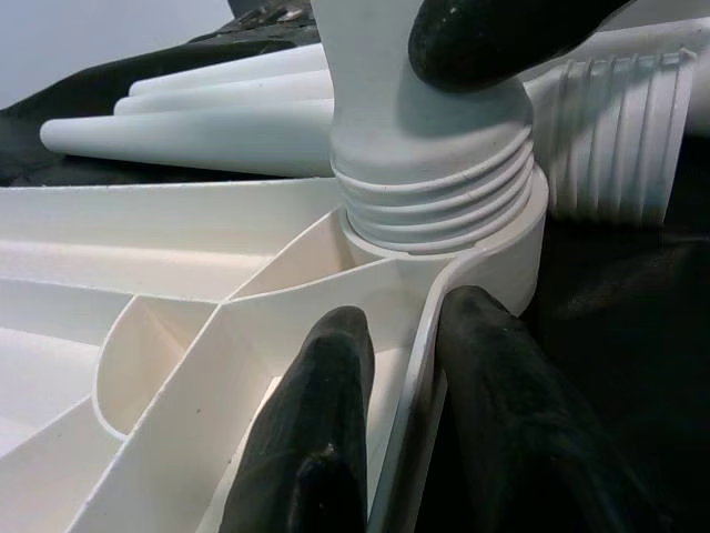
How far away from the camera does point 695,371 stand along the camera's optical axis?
0.355 ft

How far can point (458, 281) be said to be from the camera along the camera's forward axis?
103 mm

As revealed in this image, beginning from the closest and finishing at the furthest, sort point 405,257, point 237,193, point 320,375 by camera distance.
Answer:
point 320,375
point 405,257
point 237,193

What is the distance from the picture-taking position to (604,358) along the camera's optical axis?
0.113 meters

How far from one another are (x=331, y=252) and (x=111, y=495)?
83mm

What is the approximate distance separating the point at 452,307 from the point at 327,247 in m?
0.061

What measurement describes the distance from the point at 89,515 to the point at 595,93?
0.160 m

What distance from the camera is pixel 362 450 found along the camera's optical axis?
6.5cm

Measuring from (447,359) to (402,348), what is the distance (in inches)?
1.53

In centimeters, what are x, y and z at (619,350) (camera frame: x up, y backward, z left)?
(-2.1, -11.4, -6.6)

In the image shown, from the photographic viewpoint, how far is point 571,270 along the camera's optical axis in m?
0.133

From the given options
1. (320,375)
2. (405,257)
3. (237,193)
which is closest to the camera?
(320,375)

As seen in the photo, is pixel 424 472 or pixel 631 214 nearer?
pixel 424 472

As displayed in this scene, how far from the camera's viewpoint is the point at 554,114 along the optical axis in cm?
13.5

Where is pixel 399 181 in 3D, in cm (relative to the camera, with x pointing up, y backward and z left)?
(1.9, -10.2, -0.9)

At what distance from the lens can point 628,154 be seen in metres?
0.131

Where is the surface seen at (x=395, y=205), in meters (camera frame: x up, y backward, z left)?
(0.014, -0.107, -0.009)

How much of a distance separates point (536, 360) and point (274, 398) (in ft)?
0.132

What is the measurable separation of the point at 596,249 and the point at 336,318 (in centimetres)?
9.4

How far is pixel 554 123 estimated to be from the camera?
5.36 inches

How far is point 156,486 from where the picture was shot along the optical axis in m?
0.104

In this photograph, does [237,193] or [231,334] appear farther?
[237,193]

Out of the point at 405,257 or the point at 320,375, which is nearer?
the point at 320,375
